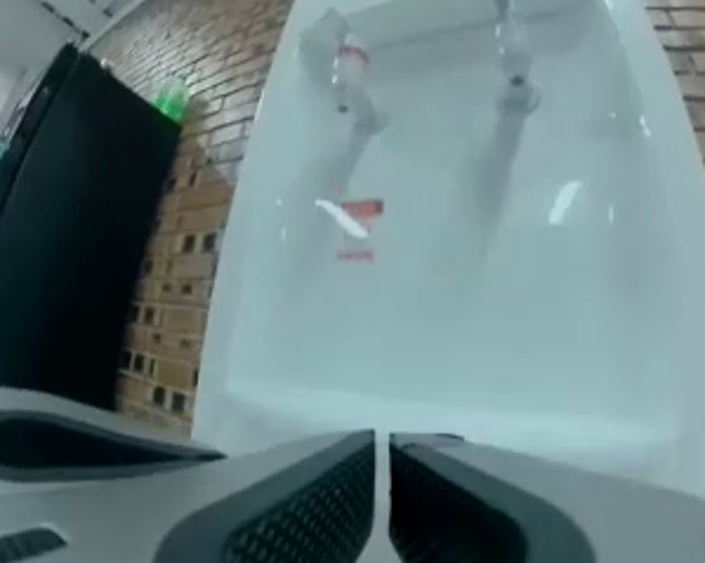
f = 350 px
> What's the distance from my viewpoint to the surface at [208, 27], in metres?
About 1.114 metres from the camera.
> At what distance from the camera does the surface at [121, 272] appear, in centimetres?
Its depth is about 82.1 centimetres.
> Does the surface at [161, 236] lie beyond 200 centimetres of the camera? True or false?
false
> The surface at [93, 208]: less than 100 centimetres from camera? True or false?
true
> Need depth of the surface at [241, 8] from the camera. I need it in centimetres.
103.9 centimetres.
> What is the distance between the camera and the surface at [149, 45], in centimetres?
It's roughly 136.3 centimetres from the lens.
